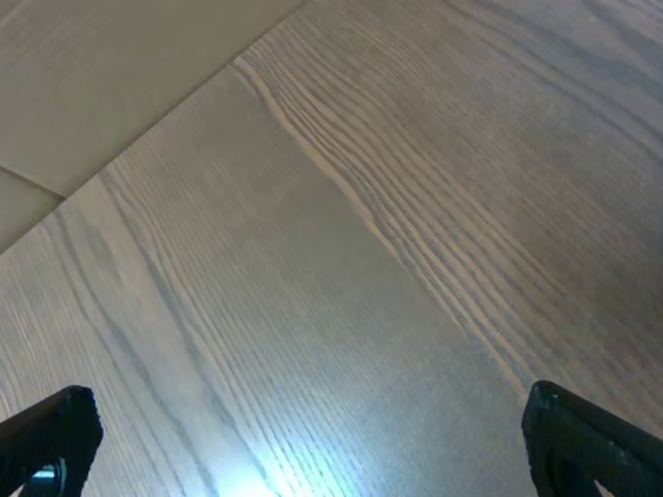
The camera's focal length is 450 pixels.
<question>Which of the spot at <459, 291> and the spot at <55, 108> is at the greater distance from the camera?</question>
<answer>I think the spot at <55, 108>.</answer>
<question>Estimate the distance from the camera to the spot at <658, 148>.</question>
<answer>The depth is 14.0 inches.</answer>
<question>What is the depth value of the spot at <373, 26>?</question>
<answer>The camera is 17.9 inches from the spot at <373, 26>.</answer>
